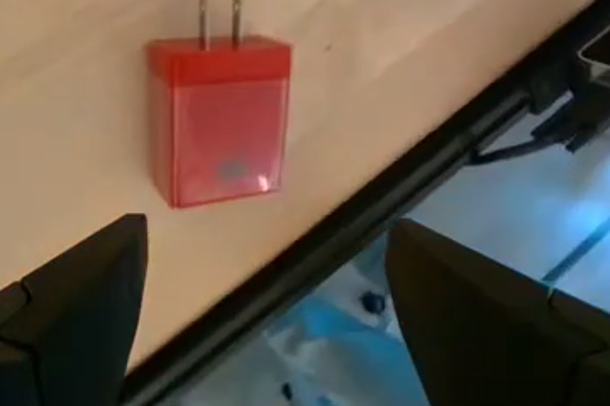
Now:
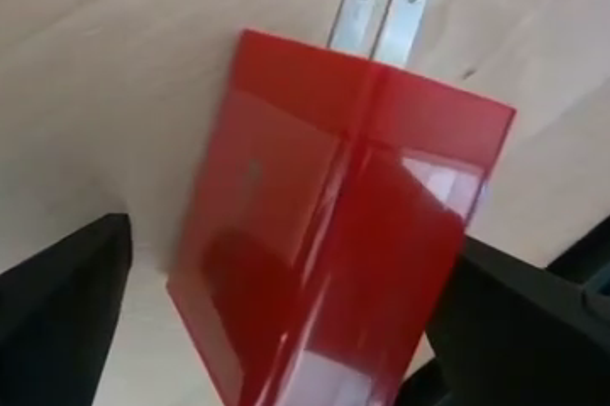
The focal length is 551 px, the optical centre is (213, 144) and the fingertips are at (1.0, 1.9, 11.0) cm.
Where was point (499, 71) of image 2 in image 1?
[347, 44]
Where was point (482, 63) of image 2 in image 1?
[336, 40]
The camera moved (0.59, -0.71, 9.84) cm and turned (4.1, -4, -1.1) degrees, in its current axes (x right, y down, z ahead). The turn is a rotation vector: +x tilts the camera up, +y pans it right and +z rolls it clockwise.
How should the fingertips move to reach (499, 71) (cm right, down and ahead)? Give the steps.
In image 1: (347, 44)
Lens distortion: small
With the camera's turn undone = (347, 44) rotated by (-4.1, 4, 1.1) degrees = (388, 86)
Parallax in x = 388 - 499 = -111 px
Pixels from centre = 388 - 213 = 175 px
Depth = (focal length × move right - pixels from centre × move ahead) / parallax = (551 × 0.59 - 175 × 9.84) / (-111) = (325.09 - 1722) / (-111) = -1396.91 / (-111) = 12.6 cm
Right of the camera = (x - centre x) × depth / focal length = (499 - 213) × 12.6 / 551 = 6.5 cm
Down from the camera = (y - centre y) × depth / focal length = (71 - 144) × 12.6 / 551 = -1.7 cm
Offset = (right, down, depth) - fingertips = (6.5, -1.7, 12.6) - (1.0, 1.9, 11.0) = (5.5, -3.6, 1.6) cm
If I closed now, would that point be between the fingertips? no
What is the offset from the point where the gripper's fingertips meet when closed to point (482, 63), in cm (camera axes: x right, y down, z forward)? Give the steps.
In image 1: (336, 40)
Lens distortion: small
With the camera's turn undone = (336, 40) rotated by (-4.1, 4, 1.1) degrees = (377, 82)
Parallax in x = 377 - 482 = -105 px
Pixels from centre = 377 - 213 = 164 px
Depth = (focal length × move right - pixels from centre × move ahead) / parallax = (551 × 0.59 - 164 × 9.84) / (-105) = (325.09 - 1613.76) / (-105) = -1288.67 / (-105) = 12.3 cm
Right of the camera = (x - centre x) × depth / focal length = (482 - 213) × 12.3 / 551 = 6.0 cm
Down from the camera = (y - centre y) × depth / focal length = (63 - 144) × 12.3 / 551 = -1.8 cm
Offset = (right, down, depth) - fingertips = (6.0, -1.8, 12.3) - (1.0, 1.9, 11.0) = (5.0, -3.7, 1.3) cm
If I closed now, would that point be between the fingertips? no
